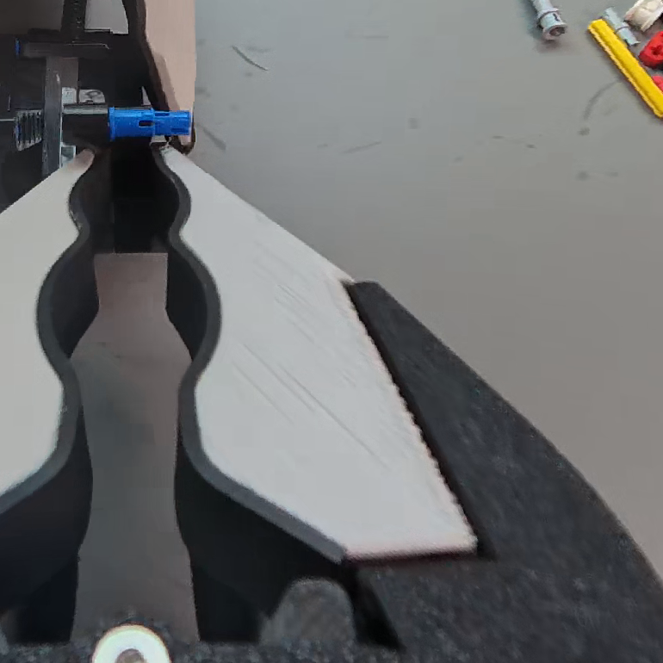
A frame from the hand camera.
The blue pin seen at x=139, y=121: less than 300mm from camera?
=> Yes
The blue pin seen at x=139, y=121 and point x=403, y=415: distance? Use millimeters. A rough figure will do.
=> 77
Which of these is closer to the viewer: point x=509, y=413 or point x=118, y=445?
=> point x=509, y=413
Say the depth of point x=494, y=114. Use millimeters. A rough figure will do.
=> 232
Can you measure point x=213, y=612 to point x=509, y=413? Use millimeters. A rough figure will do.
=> 101
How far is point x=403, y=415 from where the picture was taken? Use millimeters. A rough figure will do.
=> 85
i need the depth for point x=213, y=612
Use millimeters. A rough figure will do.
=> 161
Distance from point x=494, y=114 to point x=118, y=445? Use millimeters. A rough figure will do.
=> 154
